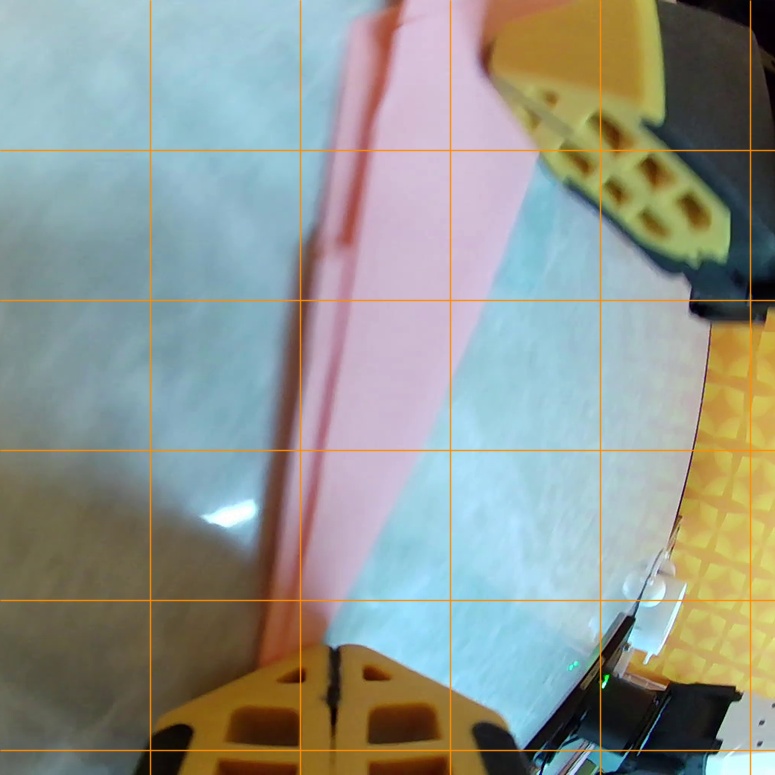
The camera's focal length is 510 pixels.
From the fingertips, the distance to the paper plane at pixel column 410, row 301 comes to 68 millimetres.
